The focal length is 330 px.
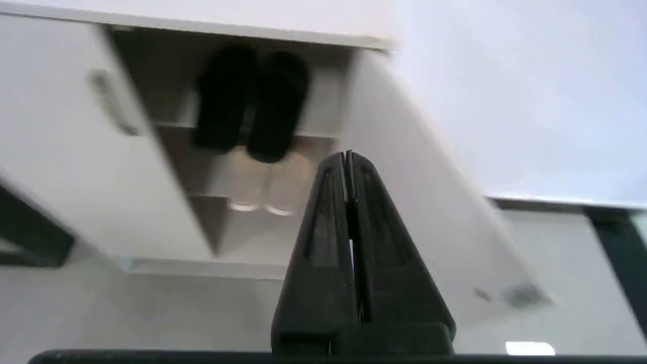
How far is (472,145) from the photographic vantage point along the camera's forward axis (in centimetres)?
79.3

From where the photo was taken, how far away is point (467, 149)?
2.604ft

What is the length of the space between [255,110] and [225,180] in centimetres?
24.2

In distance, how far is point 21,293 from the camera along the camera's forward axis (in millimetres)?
900

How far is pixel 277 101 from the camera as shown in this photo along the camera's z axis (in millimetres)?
534

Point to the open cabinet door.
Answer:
[445,202]

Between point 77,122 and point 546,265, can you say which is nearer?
point 77,122

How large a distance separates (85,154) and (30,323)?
0.69 m

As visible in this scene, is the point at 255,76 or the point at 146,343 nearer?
the point at 255,76

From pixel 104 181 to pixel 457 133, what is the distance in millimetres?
721

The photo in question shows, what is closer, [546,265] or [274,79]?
[274,79]

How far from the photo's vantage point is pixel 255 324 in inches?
35.71

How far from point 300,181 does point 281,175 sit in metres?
0.05

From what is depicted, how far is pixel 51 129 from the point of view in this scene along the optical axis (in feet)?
1.50

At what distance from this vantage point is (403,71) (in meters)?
0.61

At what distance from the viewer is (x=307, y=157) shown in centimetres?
75.0

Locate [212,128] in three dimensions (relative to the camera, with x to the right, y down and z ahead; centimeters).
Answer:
(-16.8, -8.0, 50.7)

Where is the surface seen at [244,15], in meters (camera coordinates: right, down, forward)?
(-0.091, -0.193, 0.383)
